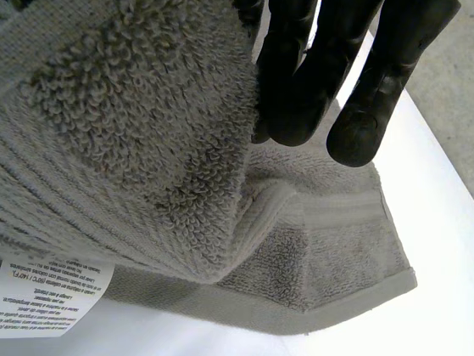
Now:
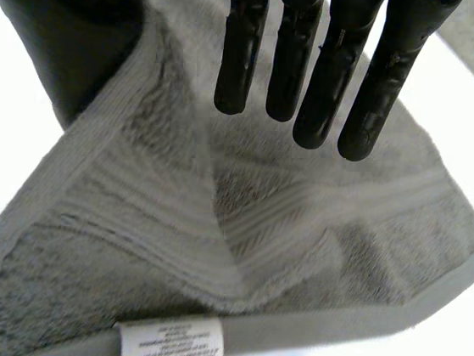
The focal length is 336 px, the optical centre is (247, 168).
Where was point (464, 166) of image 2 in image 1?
[382, 173]
